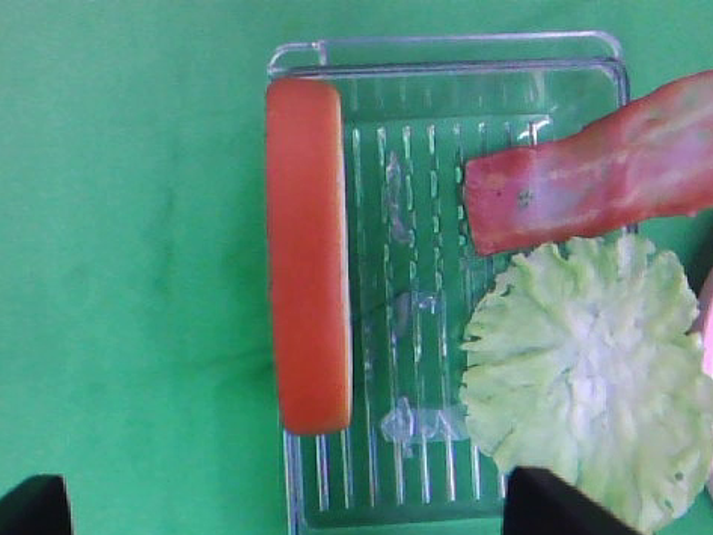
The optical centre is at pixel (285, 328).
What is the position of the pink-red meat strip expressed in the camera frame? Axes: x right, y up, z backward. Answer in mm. (124, 64, -283)
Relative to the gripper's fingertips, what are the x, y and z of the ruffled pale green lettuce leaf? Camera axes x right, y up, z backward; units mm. (123, 12, -180)
